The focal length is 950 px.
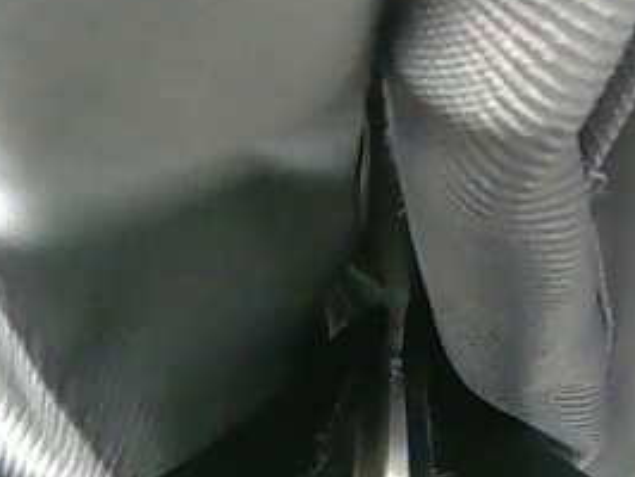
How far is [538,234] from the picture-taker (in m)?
0.09

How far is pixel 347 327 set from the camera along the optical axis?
0.12m

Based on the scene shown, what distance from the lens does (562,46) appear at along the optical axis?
2.87 inches

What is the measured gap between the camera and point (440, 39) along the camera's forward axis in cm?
7.9

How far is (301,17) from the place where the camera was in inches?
3.00

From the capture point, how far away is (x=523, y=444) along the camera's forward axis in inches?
3.35

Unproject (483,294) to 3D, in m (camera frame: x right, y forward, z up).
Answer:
(0.017, 0.096, -0.006)

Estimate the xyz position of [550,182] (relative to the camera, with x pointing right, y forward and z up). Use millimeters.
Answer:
(21, 85, 5)

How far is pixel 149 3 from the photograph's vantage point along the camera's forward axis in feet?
0.23

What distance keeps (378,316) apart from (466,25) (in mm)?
55

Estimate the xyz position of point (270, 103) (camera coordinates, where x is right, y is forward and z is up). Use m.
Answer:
(-0.004, 0.082, 0.012)

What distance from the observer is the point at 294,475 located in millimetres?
81

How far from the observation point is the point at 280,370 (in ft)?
0.38
